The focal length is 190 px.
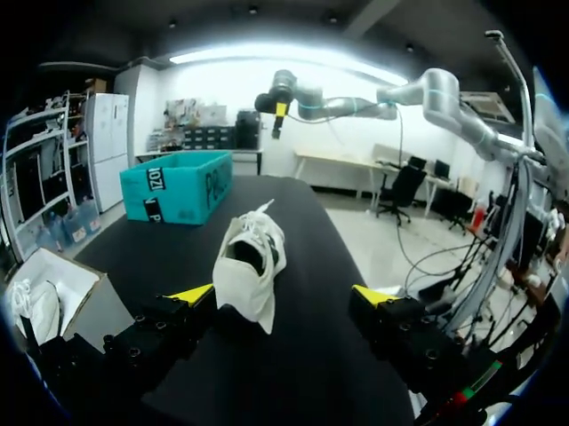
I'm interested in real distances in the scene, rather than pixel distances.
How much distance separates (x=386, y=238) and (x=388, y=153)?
196.9 cm

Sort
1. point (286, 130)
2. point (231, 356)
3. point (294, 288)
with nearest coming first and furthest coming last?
point (231, 356) → point (294, 288) → point (286, 130)

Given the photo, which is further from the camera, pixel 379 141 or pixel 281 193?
pixel 379 141

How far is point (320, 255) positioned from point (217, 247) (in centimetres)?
23.1

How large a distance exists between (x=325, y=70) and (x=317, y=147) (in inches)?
59.36

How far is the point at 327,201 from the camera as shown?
313.7cm

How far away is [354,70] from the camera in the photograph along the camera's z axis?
8.089 feet

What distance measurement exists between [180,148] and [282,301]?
10.802 ft

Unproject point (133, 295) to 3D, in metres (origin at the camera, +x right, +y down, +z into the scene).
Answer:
(-0.260, 0.134, 0.225)

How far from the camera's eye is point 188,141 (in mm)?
2596

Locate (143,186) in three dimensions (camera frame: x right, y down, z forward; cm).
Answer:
(-38.8, -8.5, 40.5)

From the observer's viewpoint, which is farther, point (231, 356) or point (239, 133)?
point (239, 133)

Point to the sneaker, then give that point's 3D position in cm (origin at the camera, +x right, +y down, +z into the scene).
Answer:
[248,267], at (-3.6, 5.0, 18.1)

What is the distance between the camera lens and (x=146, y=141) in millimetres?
2632

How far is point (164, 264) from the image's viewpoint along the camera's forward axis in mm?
312

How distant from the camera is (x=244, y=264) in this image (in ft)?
0.590

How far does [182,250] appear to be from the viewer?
36.5 centimetres

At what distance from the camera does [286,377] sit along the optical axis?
0.163m
